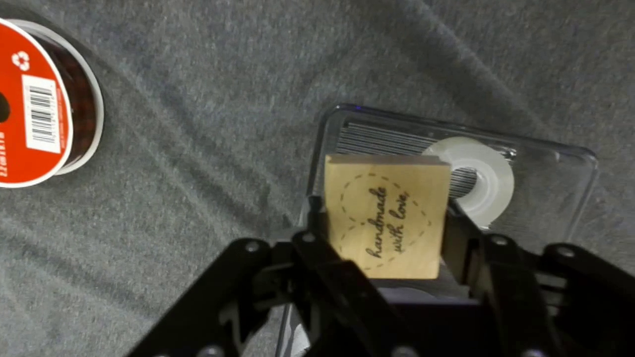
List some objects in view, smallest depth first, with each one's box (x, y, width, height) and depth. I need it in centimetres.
1. red ribbon spool: [0, 19, 104, 168]; 21.5 cm
2. white tape roll: [423, 137, 91, 91]; 21.8 cm
3. clear plastic tray: [276, 104, 321, 253]; 22.4 cm

